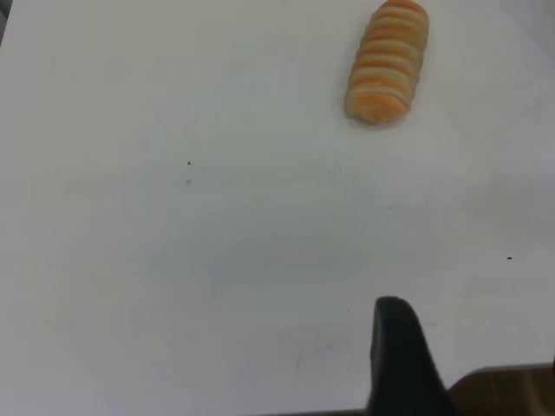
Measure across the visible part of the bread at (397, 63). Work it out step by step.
True size ≈ 6.3 cm
Edge pixels: (357, 52), (420, 70)
Size in the image = sqrt((420 - 357)^2 + (70 - 52)^2) = 66 px
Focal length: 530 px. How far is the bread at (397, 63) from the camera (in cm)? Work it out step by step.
Depth = focal length * true size / size in the image = 530 * 6.3 / 66 = 50.6 cm
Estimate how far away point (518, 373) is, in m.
0.412
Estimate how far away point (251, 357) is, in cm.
42.2
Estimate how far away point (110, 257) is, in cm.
46.6
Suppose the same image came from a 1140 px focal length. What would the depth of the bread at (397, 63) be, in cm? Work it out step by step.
Depth = focal length * true size / size in the image = 1140 * 6.3 / 66 = 108.8 cm
